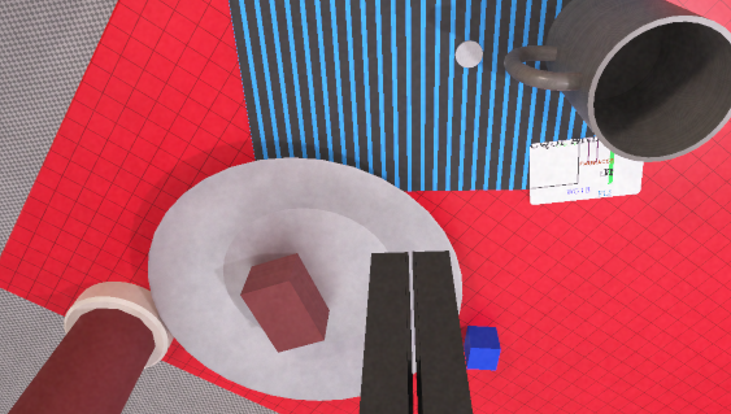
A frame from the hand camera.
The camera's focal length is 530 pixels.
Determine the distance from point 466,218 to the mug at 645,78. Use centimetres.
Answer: Close to 16.8cm.
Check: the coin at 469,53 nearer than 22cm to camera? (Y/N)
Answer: N
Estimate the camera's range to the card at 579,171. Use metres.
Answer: The depth is 0.396m.
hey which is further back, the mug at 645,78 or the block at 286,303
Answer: the block
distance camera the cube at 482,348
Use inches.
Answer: About 18.4in from the camera.
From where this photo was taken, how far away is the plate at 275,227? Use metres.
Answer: 0.436m.
